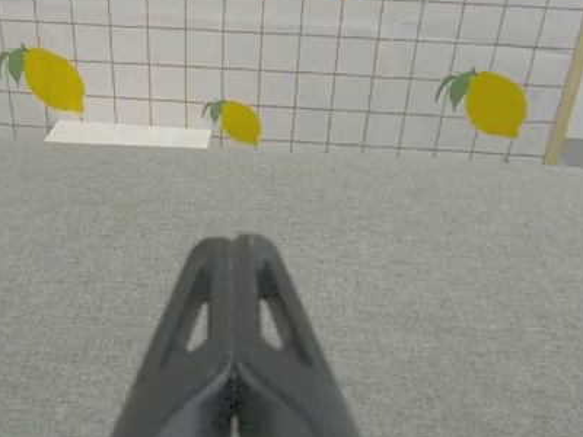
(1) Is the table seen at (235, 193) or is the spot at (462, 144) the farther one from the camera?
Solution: the spot at (462, 144)
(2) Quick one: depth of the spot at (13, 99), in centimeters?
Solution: ~95.8 centimeters
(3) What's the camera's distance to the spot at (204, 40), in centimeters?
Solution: ~91.8 centimeters
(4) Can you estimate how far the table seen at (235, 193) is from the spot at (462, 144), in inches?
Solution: ~26.0 inches
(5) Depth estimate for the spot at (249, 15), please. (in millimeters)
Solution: ~903 millimeters
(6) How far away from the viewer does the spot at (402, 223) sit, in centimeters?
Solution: ~38.7 centimeters
